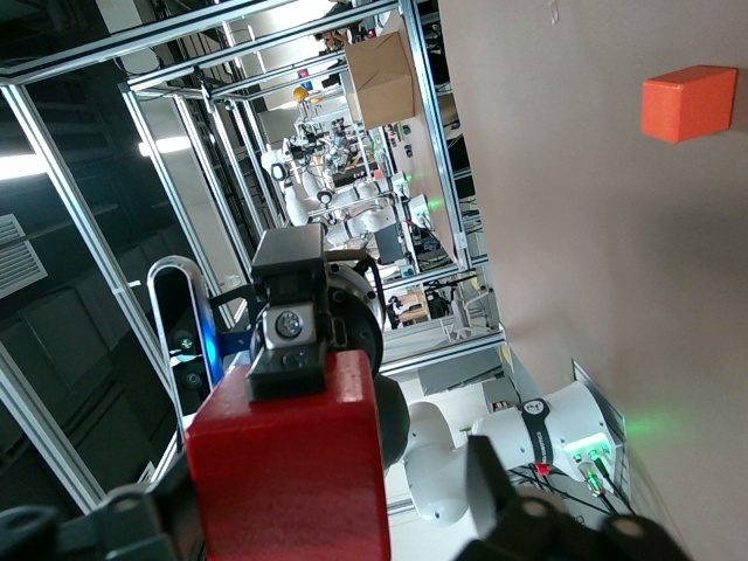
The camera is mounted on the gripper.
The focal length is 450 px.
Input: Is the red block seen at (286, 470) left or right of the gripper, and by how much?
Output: It's 1.4 centimeters to the left.
